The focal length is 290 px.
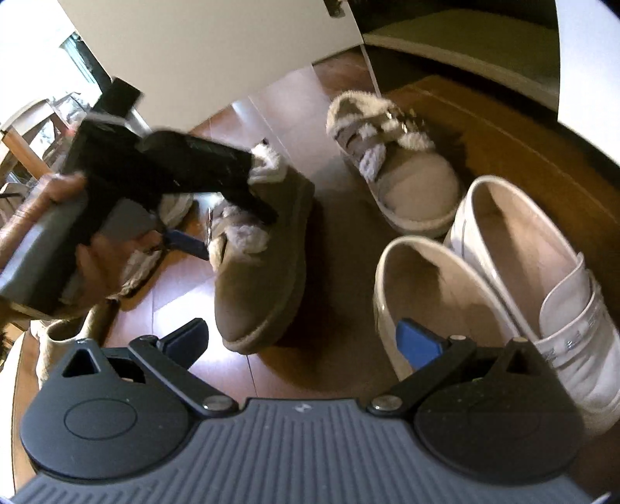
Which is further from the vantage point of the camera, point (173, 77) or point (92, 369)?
point (173, 77)

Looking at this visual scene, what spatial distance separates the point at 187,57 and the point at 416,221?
40.9 centimetres

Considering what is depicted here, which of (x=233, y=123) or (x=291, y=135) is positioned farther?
(x=233, y=123)

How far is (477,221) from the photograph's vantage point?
19.2 cm

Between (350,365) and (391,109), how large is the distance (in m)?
0.28

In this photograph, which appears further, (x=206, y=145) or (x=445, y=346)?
(x=206, y=145)

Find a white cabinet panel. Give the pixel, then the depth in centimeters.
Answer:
[193, 57], 36.3 centimeters

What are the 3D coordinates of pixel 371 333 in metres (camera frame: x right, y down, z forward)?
(0.061, 0.076, 0.251)

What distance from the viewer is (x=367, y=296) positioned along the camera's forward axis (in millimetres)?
275

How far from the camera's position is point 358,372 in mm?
233

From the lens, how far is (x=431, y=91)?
462 mm

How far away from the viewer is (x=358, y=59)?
702 mm

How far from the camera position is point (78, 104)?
1.93m

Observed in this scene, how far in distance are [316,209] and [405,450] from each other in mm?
346

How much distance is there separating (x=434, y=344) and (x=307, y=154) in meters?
0.42

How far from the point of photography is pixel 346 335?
10.19 inches

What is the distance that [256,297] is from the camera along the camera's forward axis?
0.781 ft

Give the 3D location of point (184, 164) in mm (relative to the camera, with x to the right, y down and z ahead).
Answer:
(-81, -57, 181)
